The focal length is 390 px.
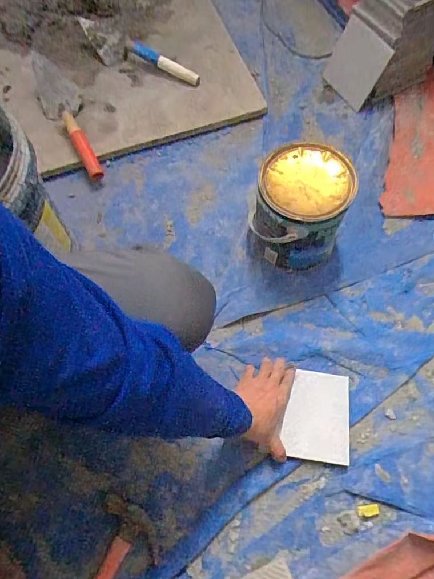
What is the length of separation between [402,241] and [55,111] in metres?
0.882

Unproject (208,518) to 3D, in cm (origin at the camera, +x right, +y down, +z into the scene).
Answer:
(-1.4, 37.2, 63.4)

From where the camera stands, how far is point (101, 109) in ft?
3.251

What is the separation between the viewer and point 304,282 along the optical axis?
78.4cm

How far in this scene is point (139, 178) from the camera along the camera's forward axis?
931 mm

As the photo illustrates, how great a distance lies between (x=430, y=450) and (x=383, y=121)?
2.359ft

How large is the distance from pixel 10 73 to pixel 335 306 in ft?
3.399

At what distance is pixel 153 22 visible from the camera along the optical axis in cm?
117.6

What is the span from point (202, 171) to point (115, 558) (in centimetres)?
77.1

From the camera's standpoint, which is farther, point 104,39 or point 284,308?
point 104,39

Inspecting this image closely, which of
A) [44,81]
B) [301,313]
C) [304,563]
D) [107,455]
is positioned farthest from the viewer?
[44,81]

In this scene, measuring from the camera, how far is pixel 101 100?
3.342 ft

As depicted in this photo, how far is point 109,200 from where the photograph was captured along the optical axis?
0.902 meters

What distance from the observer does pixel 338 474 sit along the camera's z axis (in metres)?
0.647

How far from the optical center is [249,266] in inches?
31.31

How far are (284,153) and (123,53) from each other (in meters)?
0.622

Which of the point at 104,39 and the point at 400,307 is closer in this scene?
the point at 400,307

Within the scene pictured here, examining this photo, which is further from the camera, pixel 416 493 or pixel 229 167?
pixel 229 167

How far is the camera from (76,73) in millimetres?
1052

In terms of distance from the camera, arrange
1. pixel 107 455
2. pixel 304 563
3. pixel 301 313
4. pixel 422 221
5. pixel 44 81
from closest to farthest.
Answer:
pixel 304 563
pixel 107 455
pixel 301 313
pixel 422 221
pixel 44 81

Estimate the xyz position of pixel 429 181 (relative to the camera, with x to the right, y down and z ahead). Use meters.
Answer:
(0.463, -0.234, 0.849)

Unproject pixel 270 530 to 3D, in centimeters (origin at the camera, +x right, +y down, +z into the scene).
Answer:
(8.6, 38.2, 61.9)

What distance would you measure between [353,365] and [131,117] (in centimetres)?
77.6
